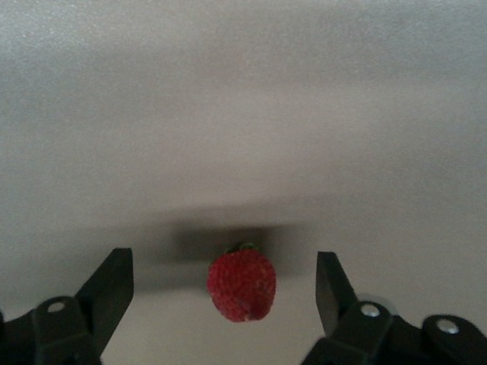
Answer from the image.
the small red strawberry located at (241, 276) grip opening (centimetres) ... 2.8
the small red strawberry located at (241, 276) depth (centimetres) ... 15.4
